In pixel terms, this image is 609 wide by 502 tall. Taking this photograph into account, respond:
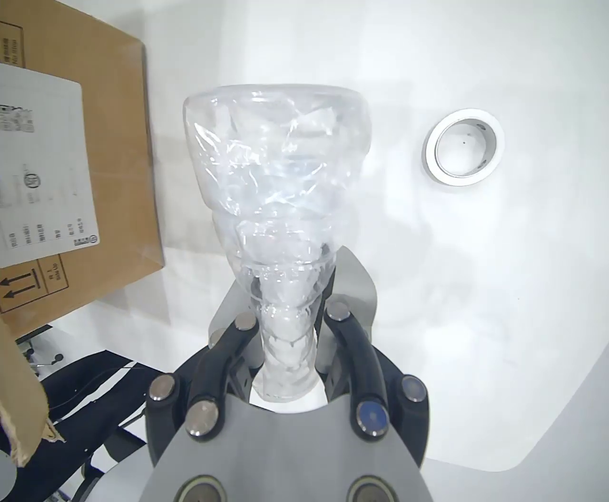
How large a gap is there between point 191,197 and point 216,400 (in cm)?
22.9

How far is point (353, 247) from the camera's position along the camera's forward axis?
0.694ft

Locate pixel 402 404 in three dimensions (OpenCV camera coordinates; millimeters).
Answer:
(29, 44, 65)

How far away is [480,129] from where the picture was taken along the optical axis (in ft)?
0.50

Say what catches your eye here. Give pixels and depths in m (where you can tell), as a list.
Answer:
- table [476, 284]: 0.190 m
- white ring [464, 149]

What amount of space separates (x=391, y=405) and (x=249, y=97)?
10.2 cm

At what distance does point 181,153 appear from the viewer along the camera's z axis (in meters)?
0.23

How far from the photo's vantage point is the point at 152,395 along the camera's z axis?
67mm

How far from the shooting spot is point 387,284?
0.21m

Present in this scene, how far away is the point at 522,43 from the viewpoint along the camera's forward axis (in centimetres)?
13.1

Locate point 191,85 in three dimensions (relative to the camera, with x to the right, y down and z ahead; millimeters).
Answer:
(-102, -155, 205)

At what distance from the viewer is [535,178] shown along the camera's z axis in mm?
154

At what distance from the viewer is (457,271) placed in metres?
0.19

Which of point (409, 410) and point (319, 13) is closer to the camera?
point (409, 410)

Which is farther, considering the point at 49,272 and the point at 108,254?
the point at 108,254

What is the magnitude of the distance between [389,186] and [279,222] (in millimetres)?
141

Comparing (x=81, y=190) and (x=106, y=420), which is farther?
(x=106, y=420)

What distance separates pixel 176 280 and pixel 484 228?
0.33 metres
